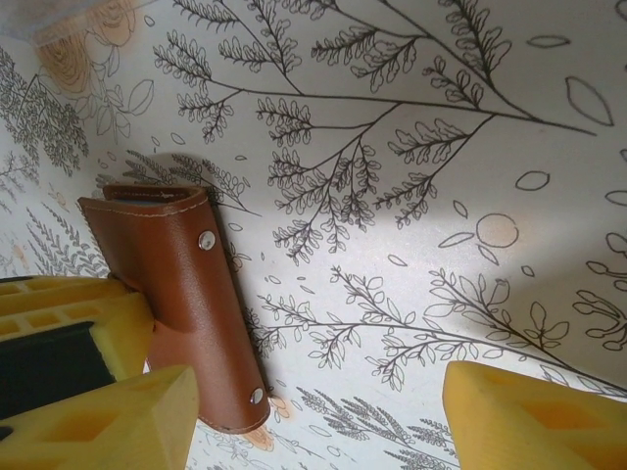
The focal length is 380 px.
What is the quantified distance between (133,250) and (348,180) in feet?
0.281

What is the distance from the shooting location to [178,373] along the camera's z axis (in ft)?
0.275

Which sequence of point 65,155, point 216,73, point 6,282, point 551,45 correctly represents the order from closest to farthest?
point 551,45
point 216,73
point 6,282
point 65,155

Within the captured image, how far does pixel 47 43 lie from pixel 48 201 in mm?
101

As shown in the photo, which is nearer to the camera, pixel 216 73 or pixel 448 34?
pixel 448 34

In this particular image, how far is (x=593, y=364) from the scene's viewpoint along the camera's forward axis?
0.089 meters

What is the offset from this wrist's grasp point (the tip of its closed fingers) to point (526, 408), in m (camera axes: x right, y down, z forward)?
(0.038, -0.004, -0.024)

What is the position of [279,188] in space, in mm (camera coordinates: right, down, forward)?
(-11, -14, 119)

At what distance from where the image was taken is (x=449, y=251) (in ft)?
0.317

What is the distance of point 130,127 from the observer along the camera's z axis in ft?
0.482

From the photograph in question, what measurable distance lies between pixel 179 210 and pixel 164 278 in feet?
0.094

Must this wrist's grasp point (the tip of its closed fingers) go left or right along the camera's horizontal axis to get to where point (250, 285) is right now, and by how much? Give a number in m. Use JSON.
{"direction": "left", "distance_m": 0.027}

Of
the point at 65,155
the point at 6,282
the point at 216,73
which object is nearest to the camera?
the point at 216,73

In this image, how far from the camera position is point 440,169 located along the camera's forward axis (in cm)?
8.9

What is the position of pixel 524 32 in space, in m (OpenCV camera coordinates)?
(0.038, -0.037, 0.070)

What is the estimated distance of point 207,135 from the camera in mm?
126

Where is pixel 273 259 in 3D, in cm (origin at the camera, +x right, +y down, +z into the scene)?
(-1.5, 0.9, 13.5)

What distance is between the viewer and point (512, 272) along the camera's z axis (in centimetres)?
9.0

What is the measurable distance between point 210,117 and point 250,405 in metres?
0.117

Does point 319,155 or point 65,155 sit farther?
point 65,155

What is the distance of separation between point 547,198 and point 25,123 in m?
0.233

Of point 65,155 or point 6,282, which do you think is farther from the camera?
point 65,155

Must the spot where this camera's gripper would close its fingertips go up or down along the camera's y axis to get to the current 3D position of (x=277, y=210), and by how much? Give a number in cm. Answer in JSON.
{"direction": "up", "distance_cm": 4.3}

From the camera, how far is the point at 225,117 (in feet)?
0.387

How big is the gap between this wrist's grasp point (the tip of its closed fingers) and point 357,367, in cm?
4.5

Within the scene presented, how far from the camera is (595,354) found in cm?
8.8

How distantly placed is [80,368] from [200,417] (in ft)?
0.262
